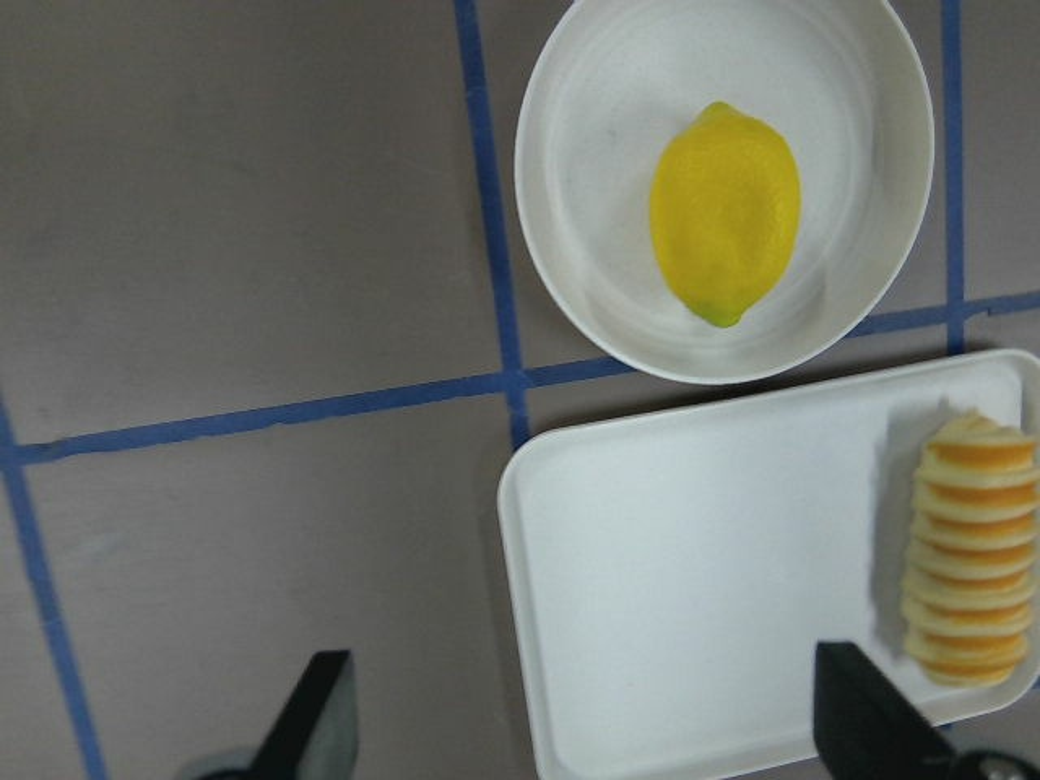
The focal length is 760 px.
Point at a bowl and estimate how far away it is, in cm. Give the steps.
Pixel: (629, 69)
Edges: (515, 191), (928, 191)
Apparent size = 928 - 515 = 413 px
True size ≈ 19.4 cm
Depth = focal length × true size / apparent size = 760 × 19.4 / 413 = 35.7 cm
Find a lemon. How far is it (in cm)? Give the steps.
Pixel: (727, 190)
Edges: (664, 151), (784, 270)
Apparent size = √((784 - 664)² + (270 - 151)²) = 169 px
True size ≈ 7.2 cm
Depth = focal length × true size / apparent size = 760 × 7.2 / 169 = 32.4 cm
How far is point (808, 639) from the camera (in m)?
0.43
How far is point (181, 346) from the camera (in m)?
0.35
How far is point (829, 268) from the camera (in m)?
0.37
